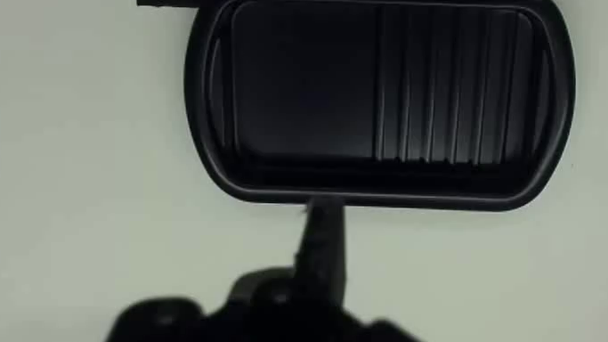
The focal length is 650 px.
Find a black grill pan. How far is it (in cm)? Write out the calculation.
Location: (379, 98)
Edge pixels: (183, 87), (574, 101)
Apparent size = √((574 − 183)² + (101 − 87)²) = 391 px
Real size ≈ 26.4 cm
Depth = focal length × real size ÷ apparent size = 650 × 26.4 ÷ 391 = 43.9 cm
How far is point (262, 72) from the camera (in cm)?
45.7
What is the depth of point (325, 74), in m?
0.457
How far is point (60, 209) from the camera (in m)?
0.491
